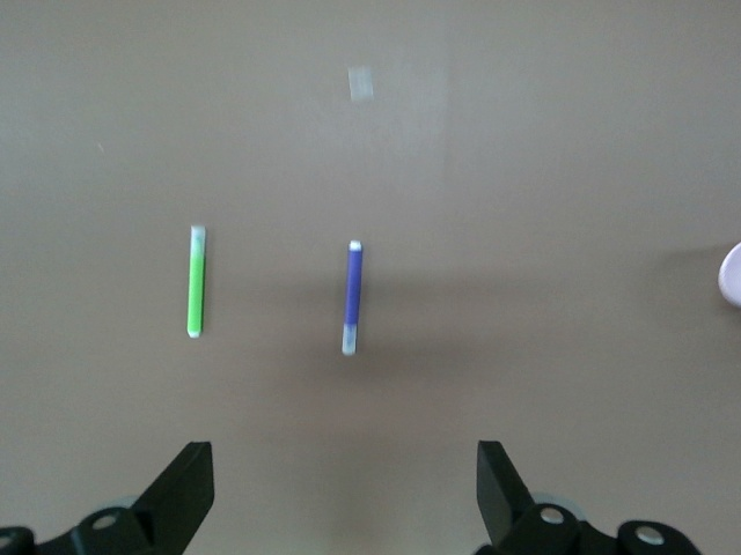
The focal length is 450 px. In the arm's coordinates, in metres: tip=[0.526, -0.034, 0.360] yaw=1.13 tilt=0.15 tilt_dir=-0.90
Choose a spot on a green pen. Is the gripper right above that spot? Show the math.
Green pen: pixel (197, 231)
Going straight down, the gripper lands at: (386, 265)
Gap right in the picture ≈ -0.218 m
Gap up in the picture ≈ 0.043 m
Picture right, in the arm's axes = (cos(yaw), sin(yaw)) = (cos(1.13), sin(1.13)) = (0.427, 0.904)
Picture up, in the arm's axes = (-sin(yaw), cos(yaw)) = (-0.904, 0.427)
Move = gap right * picture right + gap up * picture up = -0.218 * (0.427, 0.904) + 0.043 * (-0.904, 0.427) = (-0.132, -0.179) m
New position = tip + move = (0.526, -0.034) + (-0.132, -0.179) = (0.394, -0.213) m
Distance to move = sqrt((-0.132)^2 + (-0.179)^2) = 0.222 m
Lined up (within 0.02 m)? 0.222 >= 0.02, so no
